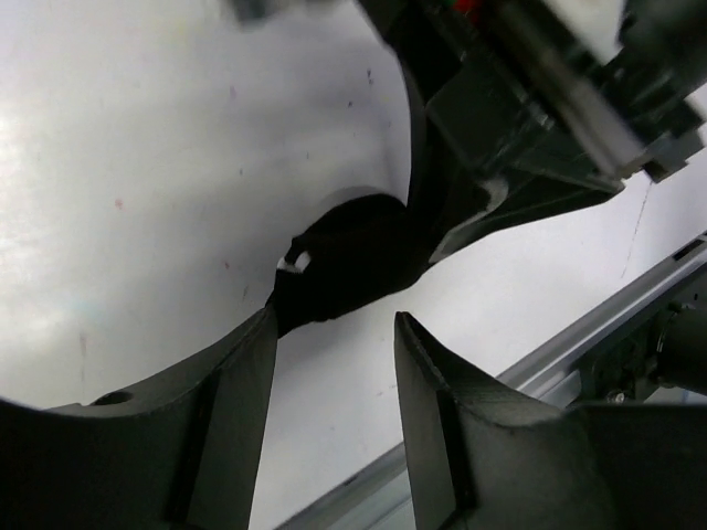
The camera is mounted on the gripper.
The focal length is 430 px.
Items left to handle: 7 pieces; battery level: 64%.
Question: Could you estimate how far the sock seen at (354,265) is from the camera? Give it in cm. No need to be exact. Tell me briefly.
Answer: Somewhere near 17cm.

Question: Depth estimate for point (318,18), please. Give it in cm. No need to be exact. Tell me briefly.
Answer: Somewhere near 17cm.

Question: Where along the depth axis is point (204,393), counting from the camera? Give it in cm. No need to be exact. Tell me briefly.
Answer: Roughly 8cm.

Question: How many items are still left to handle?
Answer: There are 7 pieces left to handle.

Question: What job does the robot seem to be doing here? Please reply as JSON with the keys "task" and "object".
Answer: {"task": "handling a piece of fabric with robot arms", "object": "black cloth item, possibly a sock"}

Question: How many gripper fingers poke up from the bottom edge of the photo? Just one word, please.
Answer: Two

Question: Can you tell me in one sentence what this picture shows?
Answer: A gripper's two dark jaws reach in from the bottom over a white, lightly stained surface, where a black piece of fabric with a small white mark lies next to another dark robot arm.

Question: Distance, point (517,413) to the sock seen at (354,265)? Give it in cm. No need to be exact. Tell me briefly.
Answer: 11cm or so.

